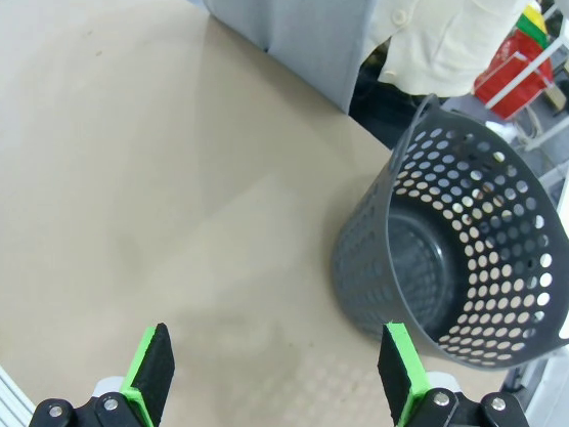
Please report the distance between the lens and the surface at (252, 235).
0.469 metres

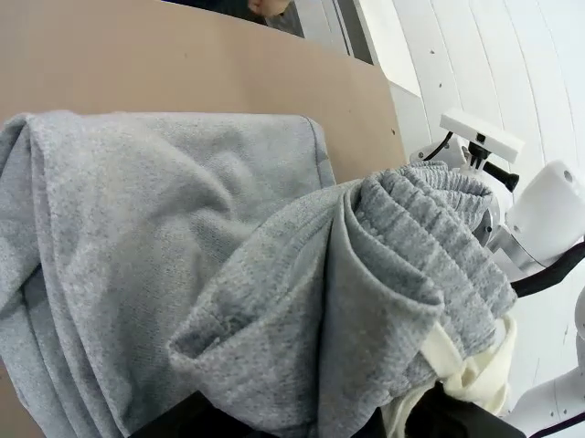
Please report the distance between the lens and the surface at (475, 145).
0.251 metres

